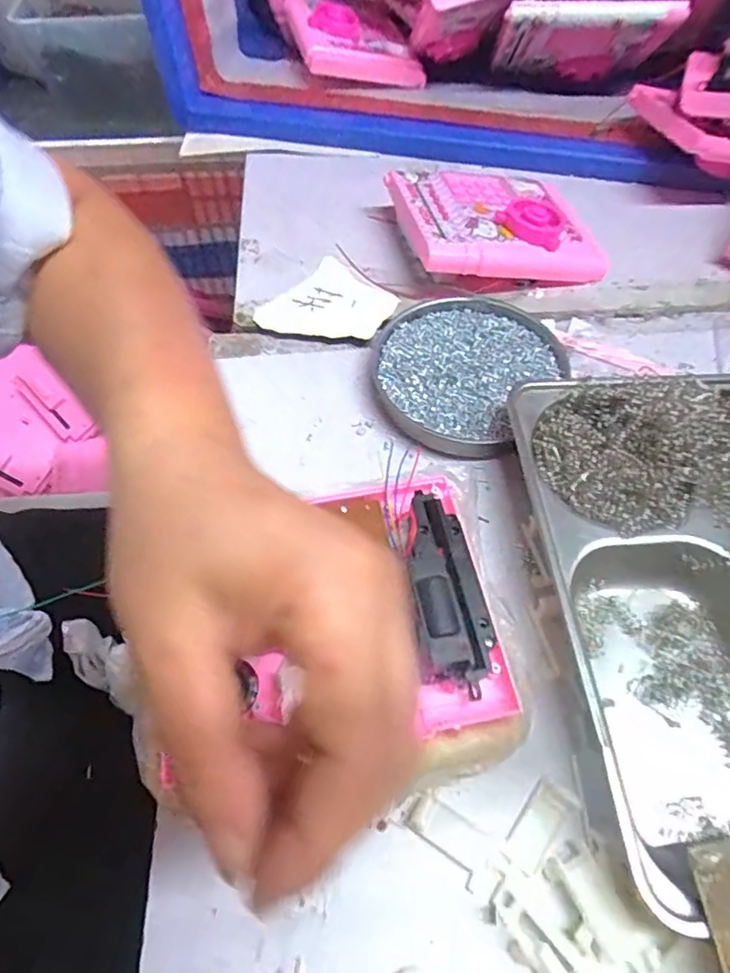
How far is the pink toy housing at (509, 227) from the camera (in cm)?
47.1
